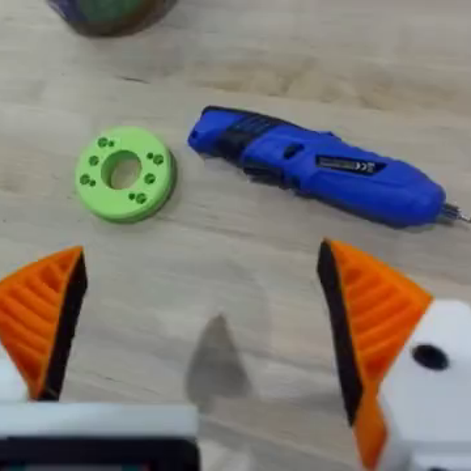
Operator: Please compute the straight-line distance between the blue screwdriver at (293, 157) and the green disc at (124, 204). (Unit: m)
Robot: It's about 0.147 m.
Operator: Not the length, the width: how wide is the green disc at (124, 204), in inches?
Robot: Probably around 3.4 in.
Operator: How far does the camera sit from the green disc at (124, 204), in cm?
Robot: The camera is 41.2 cm from the green disc at (124, 204).
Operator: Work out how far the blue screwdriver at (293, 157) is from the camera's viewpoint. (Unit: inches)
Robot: 14.7 in from the camera.
